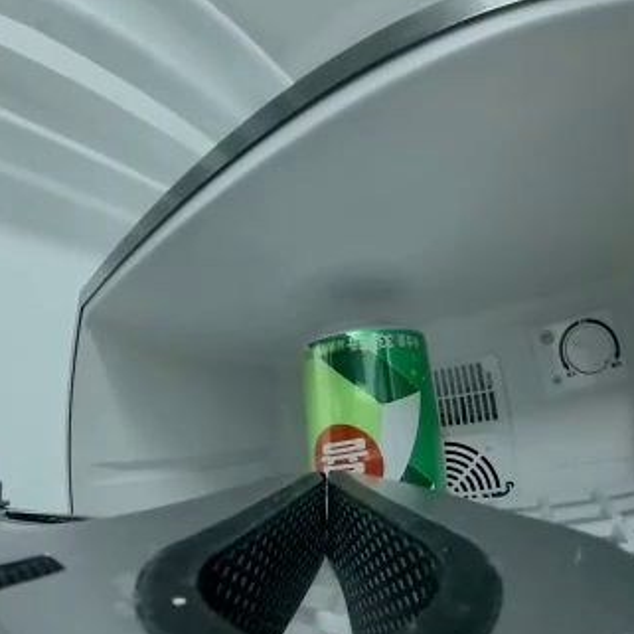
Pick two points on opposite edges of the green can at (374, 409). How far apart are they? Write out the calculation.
Real size ≈ 5.8 cm
Endpoints: (307, 415), (435, 405)
Size in pixels = √((435 - 307)² + (415 - 405)²) = 128 px
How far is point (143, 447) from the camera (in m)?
0.19
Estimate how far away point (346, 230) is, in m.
0.12
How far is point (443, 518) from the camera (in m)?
0.07
